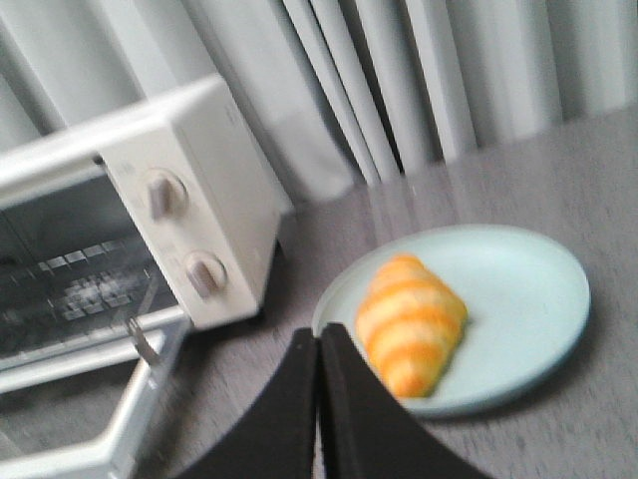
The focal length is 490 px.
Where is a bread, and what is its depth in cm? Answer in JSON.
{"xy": [411, 316], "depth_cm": 33.1}
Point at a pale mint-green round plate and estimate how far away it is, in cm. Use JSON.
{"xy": [521, 284], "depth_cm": 37.7}
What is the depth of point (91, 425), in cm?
41.5
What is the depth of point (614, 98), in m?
0.648
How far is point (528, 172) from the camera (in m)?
0.556
